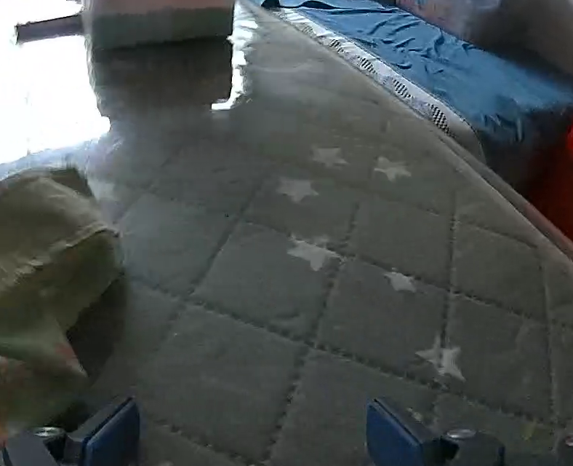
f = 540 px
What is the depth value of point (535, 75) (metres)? The depth is 1.357 m.
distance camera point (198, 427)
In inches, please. Approximately 6.6 in.
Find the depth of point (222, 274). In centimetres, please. The camera is 22.3 cm from point (222, 274).
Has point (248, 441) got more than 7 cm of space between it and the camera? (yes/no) Yes
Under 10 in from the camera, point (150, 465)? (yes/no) Yes
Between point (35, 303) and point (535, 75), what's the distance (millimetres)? My estimate is 1498 mm.
